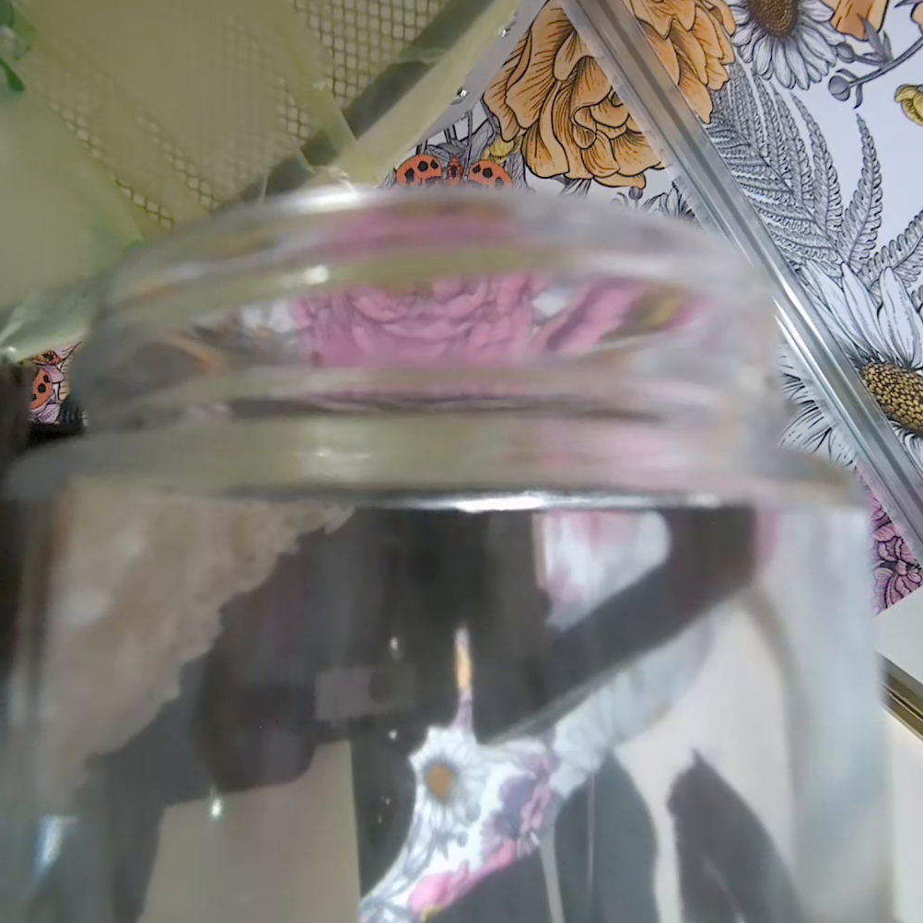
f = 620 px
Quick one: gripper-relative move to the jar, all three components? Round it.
2 centimetres left, then 3 centimetres up, then 2 centimetres back.

